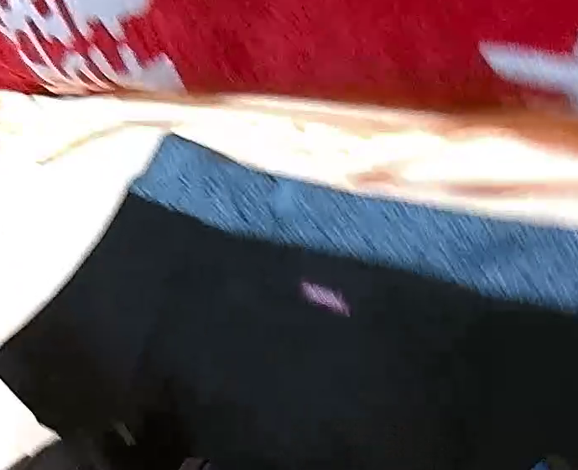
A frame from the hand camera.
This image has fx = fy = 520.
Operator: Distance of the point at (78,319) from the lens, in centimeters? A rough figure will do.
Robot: about 31 cm
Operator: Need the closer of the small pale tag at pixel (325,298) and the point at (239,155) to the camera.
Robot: the small pale tag at pixel (325,298)
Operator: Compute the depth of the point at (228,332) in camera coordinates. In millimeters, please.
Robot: about 263 mm
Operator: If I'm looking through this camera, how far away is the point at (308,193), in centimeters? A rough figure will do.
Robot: about 26 cm
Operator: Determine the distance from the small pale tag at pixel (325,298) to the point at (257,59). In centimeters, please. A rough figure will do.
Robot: about 13 cm
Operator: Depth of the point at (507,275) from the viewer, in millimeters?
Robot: about 208 mm
